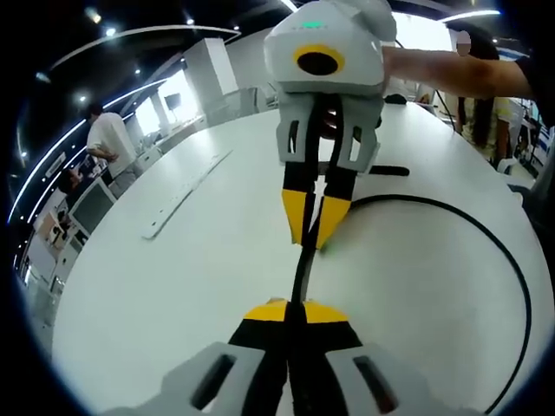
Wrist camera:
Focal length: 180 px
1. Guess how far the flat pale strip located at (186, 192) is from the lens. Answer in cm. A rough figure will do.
30 cm
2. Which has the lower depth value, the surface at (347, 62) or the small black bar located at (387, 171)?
the surface at (347, 62)
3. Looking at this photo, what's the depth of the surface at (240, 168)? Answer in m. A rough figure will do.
0.31 m
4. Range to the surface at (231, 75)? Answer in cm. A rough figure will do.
290 cm
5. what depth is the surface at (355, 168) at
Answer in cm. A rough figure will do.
12 cm
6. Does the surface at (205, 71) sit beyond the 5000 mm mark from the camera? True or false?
false
